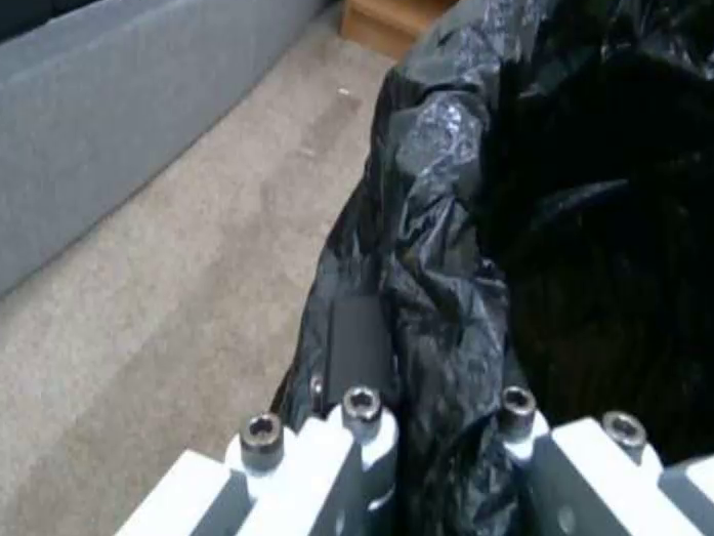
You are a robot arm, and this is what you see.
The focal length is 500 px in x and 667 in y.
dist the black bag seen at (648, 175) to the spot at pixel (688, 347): 67 mm
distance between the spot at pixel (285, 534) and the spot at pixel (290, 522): 2 mm
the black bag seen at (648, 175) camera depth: 198 mm
